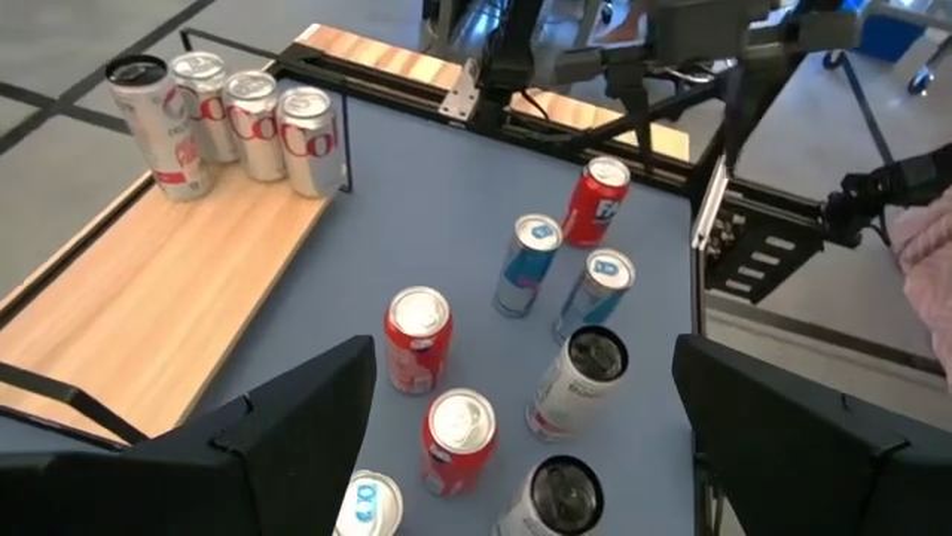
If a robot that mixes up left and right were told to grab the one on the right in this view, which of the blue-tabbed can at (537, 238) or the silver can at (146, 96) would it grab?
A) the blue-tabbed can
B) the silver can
B
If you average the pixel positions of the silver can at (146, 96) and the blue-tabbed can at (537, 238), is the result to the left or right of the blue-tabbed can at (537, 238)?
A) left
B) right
A
